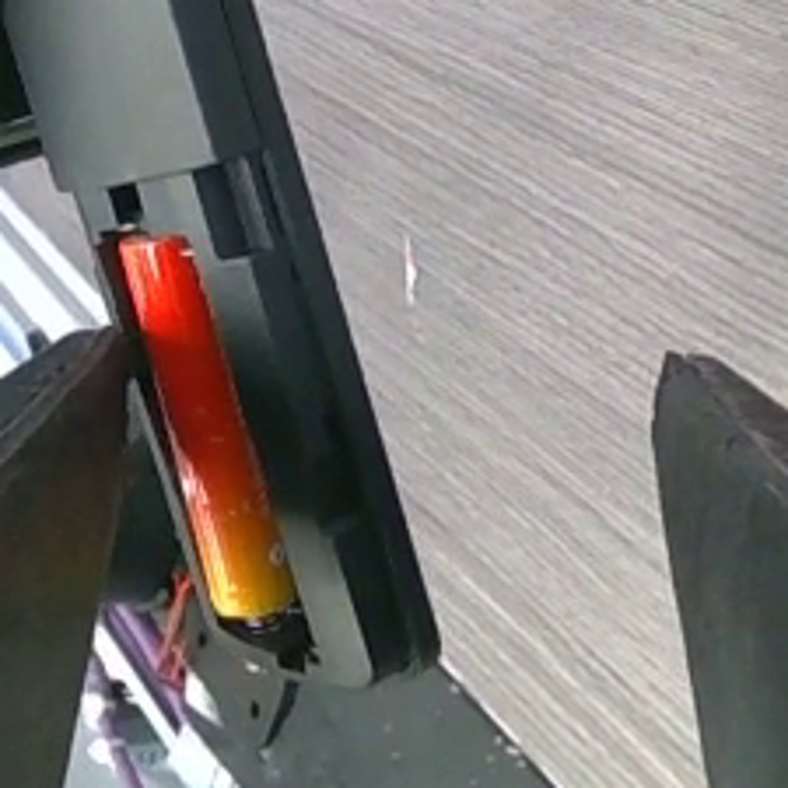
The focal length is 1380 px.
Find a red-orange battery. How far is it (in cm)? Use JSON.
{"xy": [215, 464], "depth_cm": 13.8}
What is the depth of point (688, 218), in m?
0.36
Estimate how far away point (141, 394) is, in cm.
14.5
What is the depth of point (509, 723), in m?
0.39
